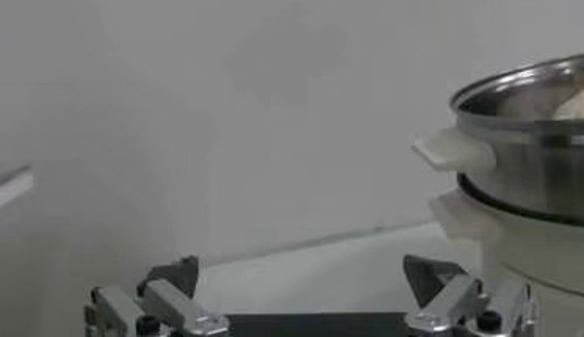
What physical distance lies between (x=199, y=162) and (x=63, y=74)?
0.710ft

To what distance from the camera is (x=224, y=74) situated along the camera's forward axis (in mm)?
691

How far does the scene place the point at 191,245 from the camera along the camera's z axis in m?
0.759

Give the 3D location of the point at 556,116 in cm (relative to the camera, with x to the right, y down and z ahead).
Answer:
(25.3, -5.0, 49.7)

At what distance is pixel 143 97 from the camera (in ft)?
2.264

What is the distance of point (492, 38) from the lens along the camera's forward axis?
0.709 m

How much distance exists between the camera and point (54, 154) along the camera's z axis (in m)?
0.700

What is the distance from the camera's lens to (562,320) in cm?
38.0

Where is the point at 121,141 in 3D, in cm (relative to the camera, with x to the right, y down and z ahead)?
(-23.7, -3.7, 70.4)

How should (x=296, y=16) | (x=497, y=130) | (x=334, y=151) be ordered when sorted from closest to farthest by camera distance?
(x=497, y=130) → (x=296, y=16) → (x=334, y=151)

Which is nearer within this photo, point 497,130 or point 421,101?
point 497,130

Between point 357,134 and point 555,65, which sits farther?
point 357,134

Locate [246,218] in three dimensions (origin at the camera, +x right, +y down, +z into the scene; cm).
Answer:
(-6.7, 7.2, 75.5)

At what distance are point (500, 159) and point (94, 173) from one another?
1.780 ft

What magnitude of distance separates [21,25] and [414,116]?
544 mm

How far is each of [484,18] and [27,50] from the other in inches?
24.24

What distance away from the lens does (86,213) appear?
0.729 meters

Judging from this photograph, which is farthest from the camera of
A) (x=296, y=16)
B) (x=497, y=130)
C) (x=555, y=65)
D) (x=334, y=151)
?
(x=334, y=151)

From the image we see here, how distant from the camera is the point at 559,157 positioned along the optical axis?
1.114ft

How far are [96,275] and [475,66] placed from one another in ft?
2.043

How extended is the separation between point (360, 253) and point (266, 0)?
1.182 feet

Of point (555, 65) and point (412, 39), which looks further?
point (412, 39)

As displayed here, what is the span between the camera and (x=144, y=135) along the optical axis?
70.5 cm
